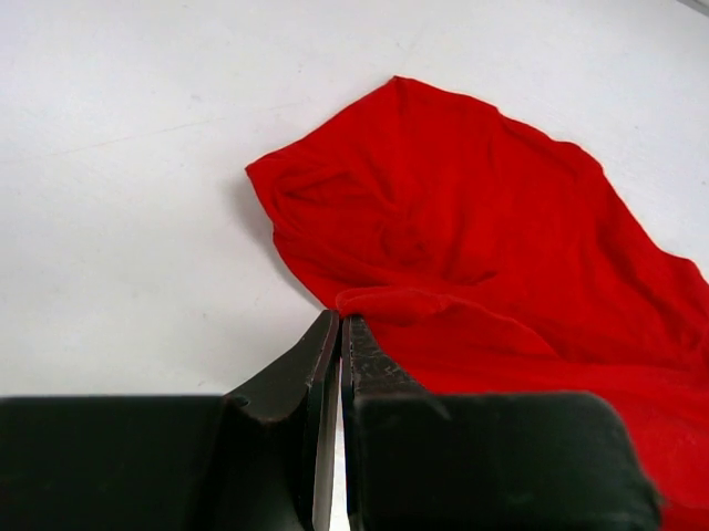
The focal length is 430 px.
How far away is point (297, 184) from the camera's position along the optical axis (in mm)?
309

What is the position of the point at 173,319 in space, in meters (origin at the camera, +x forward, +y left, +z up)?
(0.296, 0.126, -0.032)

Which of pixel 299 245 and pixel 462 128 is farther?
pixel 462 128

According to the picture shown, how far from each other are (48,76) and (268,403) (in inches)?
14.07

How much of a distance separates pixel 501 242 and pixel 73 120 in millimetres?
328

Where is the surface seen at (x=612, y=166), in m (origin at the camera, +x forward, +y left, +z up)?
(0.365, -0.216, 0.090)

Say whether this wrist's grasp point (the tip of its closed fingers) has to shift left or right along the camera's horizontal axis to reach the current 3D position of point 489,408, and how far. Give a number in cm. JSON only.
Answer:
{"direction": "right", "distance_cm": 1.6}

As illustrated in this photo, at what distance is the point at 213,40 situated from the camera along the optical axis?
1.094 ft

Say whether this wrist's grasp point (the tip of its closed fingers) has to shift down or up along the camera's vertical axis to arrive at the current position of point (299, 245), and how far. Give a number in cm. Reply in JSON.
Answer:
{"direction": "up", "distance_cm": 3.5}

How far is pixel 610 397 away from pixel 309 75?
13.22 inches

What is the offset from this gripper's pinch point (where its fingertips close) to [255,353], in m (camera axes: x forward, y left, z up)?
(0.150, 0.065, -0.040)

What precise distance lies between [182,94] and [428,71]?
195 millimetres

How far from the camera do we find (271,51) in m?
0.339

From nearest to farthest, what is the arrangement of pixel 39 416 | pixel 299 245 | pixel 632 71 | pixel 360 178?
pixel 39 416, pixel 299 245, pixel 360 178, pixel 632 71

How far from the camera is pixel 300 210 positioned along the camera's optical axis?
31.1 cm

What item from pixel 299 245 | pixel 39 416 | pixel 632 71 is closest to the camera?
pixel 39 416

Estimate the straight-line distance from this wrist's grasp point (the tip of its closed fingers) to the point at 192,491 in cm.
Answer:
11.8

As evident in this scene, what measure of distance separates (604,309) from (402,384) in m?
0.313

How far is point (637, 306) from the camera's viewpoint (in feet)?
1.106

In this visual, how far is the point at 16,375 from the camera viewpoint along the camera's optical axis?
0.907 ft

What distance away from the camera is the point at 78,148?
305 mm

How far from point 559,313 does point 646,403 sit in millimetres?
92

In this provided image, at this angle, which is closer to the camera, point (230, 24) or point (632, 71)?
point (230, 24)

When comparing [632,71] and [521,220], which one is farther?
[632,71]

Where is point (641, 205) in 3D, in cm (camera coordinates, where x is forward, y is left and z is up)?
(36.2, -24.0, 5.6)

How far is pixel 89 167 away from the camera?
0.998 ft

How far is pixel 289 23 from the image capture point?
34.5 centimetres
